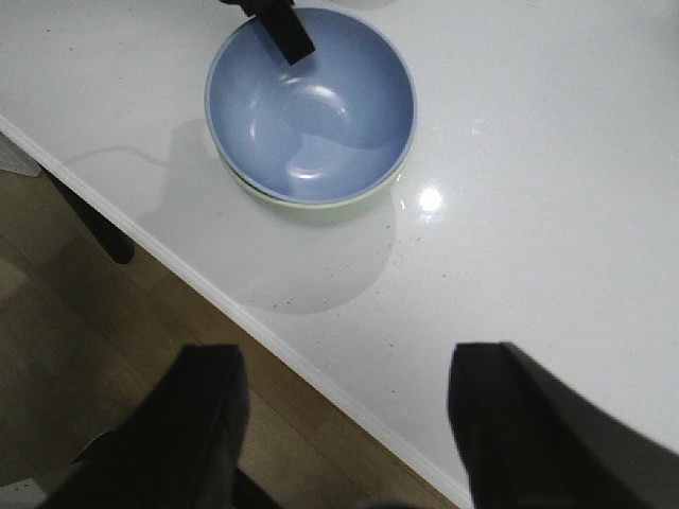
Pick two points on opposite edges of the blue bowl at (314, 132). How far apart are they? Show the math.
Real span ≈ 13.2 cm
Opposite edges: (206, 106), (415, 106)
Span in the image = 415 − 206 = 209 px
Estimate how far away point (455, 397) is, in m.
0.104
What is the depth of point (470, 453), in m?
0.095
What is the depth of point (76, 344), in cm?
118.7
